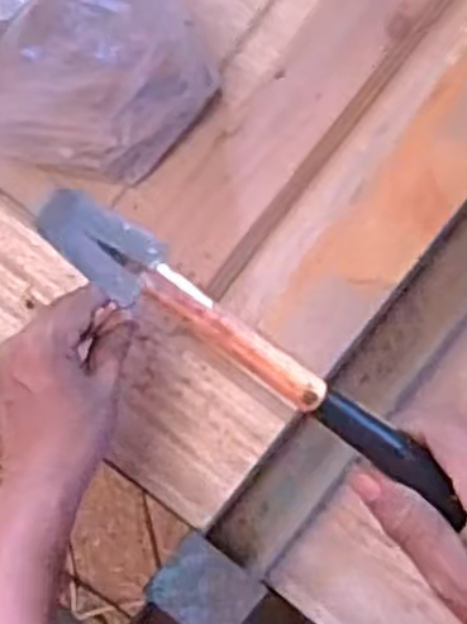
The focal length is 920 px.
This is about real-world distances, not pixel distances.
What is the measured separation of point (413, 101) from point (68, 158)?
243mm

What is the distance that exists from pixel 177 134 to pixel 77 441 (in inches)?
9.82

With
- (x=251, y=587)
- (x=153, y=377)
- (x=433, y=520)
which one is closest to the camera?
(x=433, y=520)

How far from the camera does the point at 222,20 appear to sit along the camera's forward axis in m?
0.694

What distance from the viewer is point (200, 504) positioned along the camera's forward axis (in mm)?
618

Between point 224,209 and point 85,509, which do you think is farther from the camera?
point 85,509

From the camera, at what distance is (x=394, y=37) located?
2.214ft

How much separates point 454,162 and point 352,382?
0.167m

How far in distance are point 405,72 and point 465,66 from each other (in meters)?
0.041

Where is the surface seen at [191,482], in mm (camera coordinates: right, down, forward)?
(-28, 116, 620)

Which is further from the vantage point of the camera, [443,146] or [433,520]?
[443,146]

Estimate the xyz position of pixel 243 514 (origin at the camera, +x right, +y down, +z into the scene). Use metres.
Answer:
(0.007, 0.135, 0.609)

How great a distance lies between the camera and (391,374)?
2.069 ft

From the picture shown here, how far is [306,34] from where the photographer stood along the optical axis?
2.238 feet

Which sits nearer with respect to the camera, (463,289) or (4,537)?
(4,537)

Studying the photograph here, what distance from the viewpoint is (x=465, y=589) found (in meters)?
0.382

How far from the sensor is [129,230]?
1.009 feet

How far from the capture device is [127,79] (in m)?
0.590

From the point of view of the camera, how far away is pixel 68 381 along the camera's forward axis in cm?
51.6

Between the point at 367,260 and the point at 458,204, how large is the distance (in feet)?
0.232

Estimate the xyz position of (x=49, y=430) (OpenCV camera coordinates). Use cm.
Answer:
(-10.3, 6.7, 50.8)

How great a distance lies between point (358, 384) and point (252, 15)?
0.925 ft

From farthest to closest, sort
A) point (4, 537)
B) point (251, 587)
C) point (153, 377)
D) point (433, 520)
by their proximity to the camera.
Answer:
point (153, 377) → point (251, 587) → point (4, 537) → point (433, 520)
